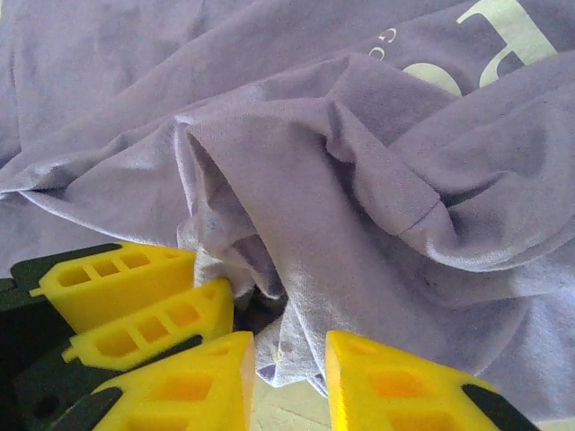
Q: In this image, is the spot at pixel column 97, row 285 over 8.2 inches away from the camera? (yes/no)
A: No
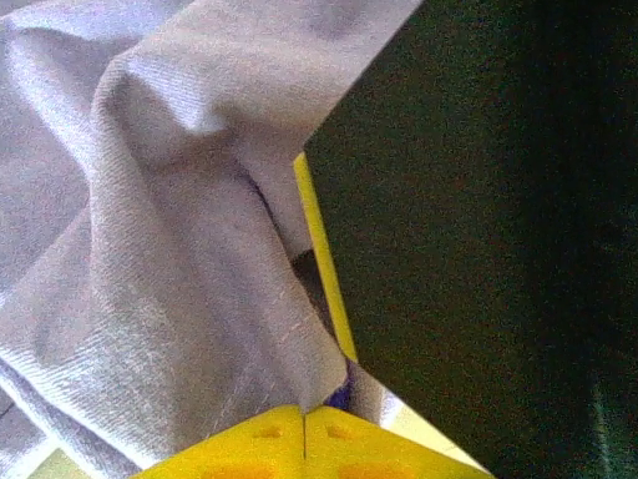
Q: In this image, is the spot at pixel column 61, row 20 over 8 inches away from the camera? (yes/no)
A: No
